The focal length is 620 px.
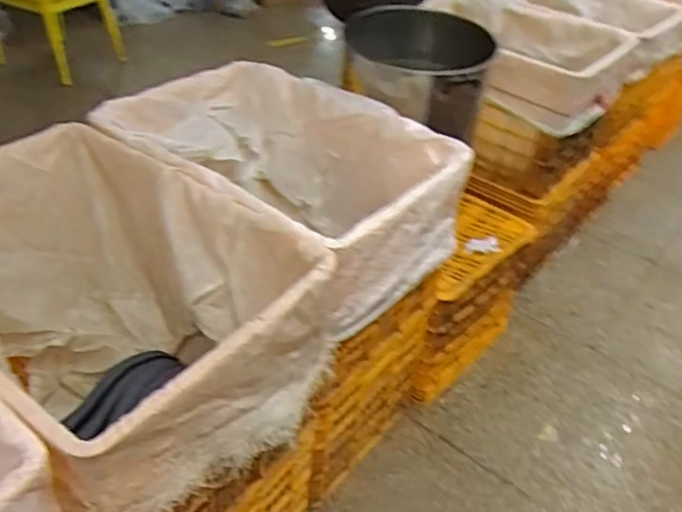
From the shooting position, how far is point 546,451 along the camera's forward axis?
5.557ft

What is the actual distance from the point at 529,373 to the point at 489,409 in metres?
0.242

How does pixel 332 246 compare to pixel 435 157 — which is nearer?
pixel 332 246

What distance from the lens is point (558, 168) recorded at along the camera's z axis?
195.3 cm

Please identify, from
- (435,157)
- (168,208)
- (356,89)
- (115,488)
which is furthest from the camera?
(356,89)

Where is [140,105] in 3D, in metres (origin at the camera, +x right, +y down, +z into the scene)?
(-0.465, -0.350, 1.446)

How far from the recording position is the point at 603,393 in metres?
1.898

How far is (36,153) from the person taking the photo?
1.213 meters

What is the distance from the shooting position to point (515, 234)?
1.819 metres

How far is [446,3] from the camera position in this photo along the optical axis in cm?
201.3

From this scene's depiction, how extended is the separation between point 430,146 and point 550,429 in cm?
92.1

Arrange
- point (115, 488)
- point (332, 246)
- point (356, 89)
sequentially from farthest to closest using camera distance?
1. point (356, 89)
2. point (332, 246)
3. point (115, 488)

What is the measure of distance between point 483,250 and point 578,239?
3.081ft

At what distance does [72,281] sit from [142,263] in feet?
0.688

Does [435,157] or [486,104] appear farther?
[486,104]

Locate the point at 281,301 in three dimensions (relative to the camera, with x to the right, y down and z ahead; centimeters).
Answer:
(-8.4, 6.5, 88.7)

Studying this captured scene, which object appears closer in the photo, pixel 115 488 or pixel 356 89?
pixel 115 488

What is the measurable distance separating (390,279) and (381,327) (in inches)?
6.07

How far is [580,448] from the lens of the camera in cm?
175.5

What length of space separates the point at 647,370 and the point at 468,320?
659 millimetres

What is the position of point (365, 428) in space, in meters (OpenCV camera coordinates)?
(0.062, 0.436, 1.571)

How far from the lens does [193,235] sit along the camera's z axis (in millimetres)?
1115

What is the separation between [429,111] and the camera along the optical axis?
150.8cm
